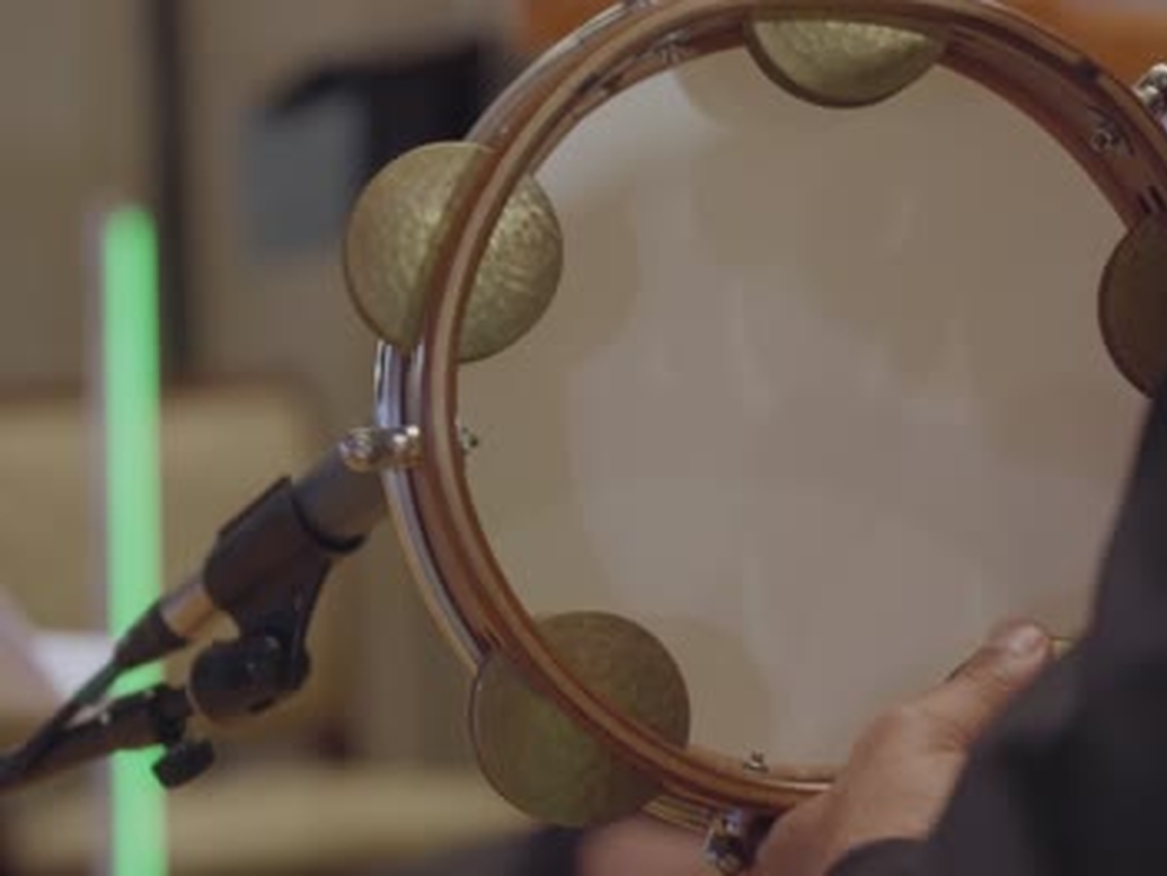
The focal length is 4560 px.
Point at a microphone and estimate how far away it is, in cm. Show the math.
Position in the image: (263, 559)
Endpoints: (114, 665), (376, 476)
Apparent span = √((376 - 114)² + (665 - 476)²) = 323 px
Real span ≈ 9.2 cm
Depth = focal length · real span / apparent span = 4560 · 9.2 / 323 = 129.9 cm
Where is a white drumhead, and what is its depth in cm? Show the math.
Position in the image: (807, 393)
Endpoints: (694, 738), (946, 74)
Apparent span = √((946 - 694)² + (738 - 74)²) = 710 px
Real span ≈ 19.6 cm
Depth = focal length · real span / apparent span = 4560 · 19.6 / 710 = 125.9 cm
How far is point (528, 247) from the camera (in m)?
1.20
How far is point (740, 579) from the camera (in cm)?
125.7
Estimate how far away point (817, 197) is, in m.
1.26
